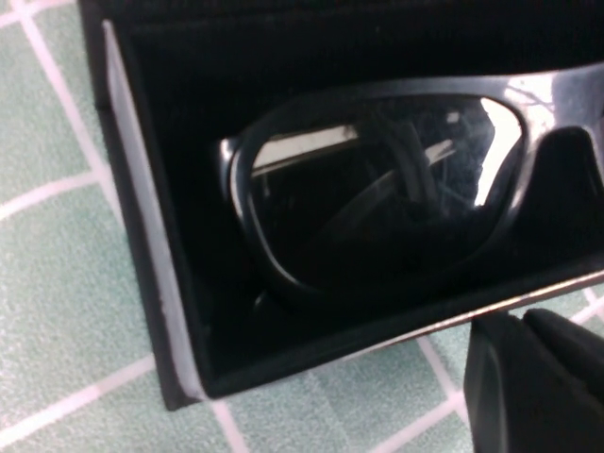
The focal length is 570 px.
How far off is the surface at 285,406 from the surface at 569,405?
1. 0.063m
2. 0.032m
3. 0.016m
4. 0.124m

1

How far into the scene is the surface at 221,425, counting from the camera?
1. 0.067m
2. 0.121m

2

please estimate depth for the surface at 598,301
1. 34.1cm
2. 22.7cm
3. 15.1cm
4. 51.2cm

3

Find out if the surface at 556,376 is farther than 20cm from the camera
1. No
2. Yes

1

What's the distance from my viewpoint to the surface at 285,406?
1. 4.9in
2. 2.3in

1

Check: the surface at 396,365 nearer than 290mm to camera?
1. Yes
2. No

1

